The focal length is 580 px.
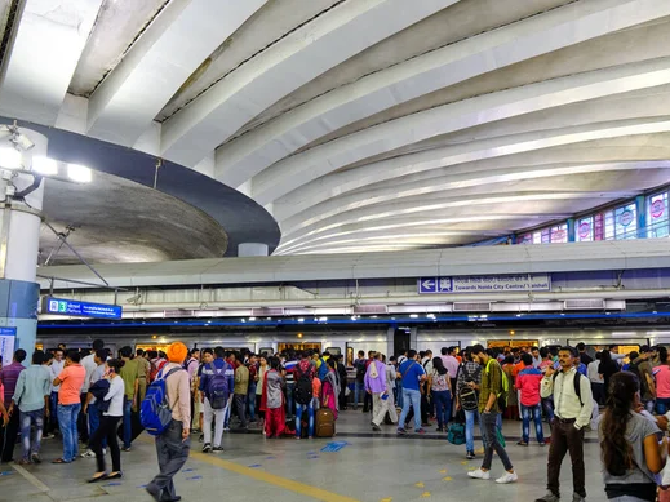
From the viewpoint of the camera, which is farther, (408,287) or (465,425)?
(408,287)

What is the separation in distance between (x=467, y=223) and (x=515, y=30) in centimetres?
2201

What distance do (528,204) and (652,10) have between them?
18.9 metres

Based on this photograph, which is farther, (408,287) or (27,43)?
(408,287)

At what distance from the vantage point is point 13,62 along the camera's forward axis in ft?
27.9

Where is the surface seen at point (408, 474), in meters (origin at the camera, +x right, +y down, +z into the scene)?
(0.97, 2.96, 7.71)

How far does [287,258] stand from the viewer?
1791 cm

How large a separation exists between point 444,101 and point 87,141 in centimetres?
756

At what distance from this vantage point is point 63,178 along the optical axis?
32.3 feet

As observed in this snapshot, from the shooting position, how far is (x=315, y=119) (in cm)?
1165

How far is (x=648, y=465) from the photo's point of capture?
3.66 m

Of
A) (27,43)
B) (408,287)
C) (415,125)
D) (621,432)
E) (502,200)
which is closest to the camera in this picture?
(621,432)

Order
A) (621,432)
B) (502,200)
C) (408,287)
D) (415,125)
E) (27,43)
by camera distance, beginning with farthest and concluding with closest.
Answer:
(502,200) → (408,287) → (415,125) → (27,43) → (621,432)

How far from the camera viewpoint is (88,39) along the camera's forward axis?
884 cm

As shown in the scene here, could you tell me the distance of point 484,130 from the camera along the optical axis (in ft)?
50.8

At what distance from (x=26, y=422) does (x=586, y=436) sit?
30.9ft

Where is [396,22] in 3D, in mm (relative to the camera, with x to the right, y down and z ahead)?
(910, -3355, 8544)

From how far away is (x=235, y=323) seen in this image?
18.5 meters

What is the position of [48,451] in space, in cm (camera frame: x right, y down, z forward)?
(-479, 334, 968)

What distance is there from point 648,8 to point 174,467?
973cm

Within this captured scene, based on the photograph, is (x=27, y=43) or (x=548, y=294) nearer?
(x=27, y=43)

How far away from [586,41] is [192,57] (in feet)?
26.1

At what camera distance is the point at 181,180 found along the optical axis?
44.3 ft
